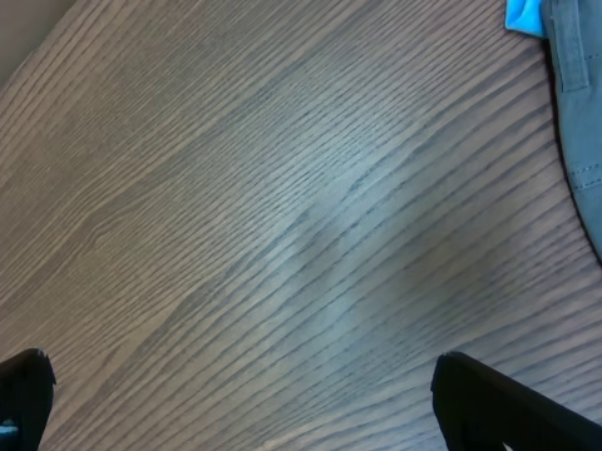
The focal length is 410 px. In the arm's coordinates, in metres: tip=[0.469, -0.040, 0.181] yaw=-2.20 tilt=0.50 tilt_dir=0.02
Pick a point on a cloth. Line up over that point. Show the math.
Cloth: at (528, 18)
Spot straight below the gripper: (330, 268)
Error right in the image ≈ 0.108 m
Error up in the image ≈ 0.146 m
Image right, in the arm's axes = (cos(yaw), sin(yaw)) = (cos(-2.20), sin(-2.20)) = (-0.589, -0.808)
Image up, in the arm's axes = (-sin(yaw), cos(yaw)) = (0.808, -0.589)
Move = error right × image right + error up × image up = 0.108 × (-0.589, -0.808) + 0.146 × (0.808, -0.589) = (0.054, -0.173) m
New position = tip + move = (0.469, -0.040) + (0.054, -0.173) = (0.523, -0.213) m
Length of the move = √(0.054² + (-0.173)²) = 0.181 m
Lined up before the move (within 0.02 m)? 0.181 ≥ 0.02, so no
